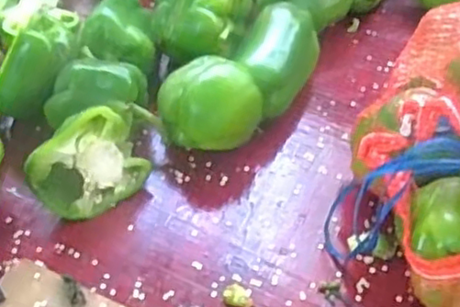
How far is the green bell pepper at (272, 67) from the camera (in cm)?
66.4
